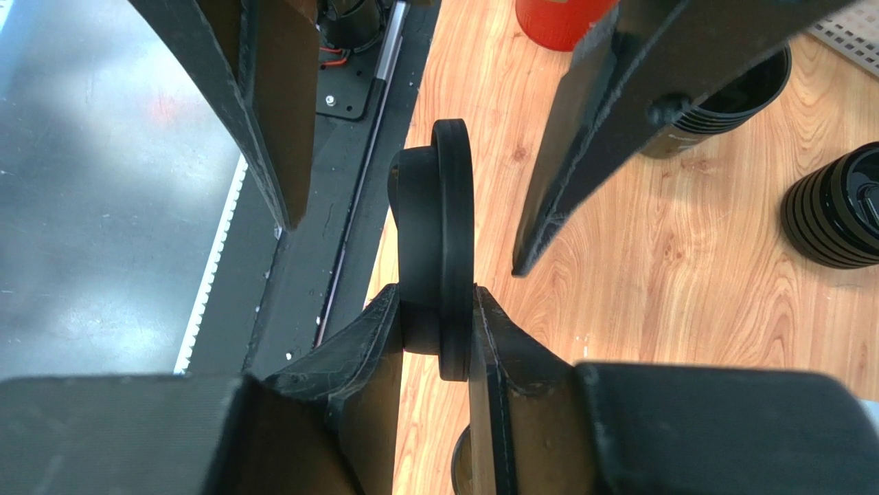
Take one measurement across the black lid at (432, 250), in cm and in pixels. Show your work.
Actual size ≈ 2.1 cm
Endpoints: (398, 252), (473, 249)
Apparent size = √((473 − 398)² + (252 − 249)²) = 75 px
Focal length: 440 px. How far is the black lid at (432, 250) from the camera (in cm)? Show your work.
Distance = focal length × actual size ÷ apparent size = 440 × 2.1 ÷ 75 = 12.3 cm
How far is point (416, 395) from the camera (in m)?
0.073
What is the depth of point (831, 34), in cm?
41.3
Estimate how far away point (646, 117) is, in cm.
9.1
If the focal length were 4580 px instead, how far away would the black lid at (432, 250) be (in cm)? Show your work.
Distance = focal length × actual size ÷ apparent size = 4580 × 2.1 ÷ 75 = 128.2 cm
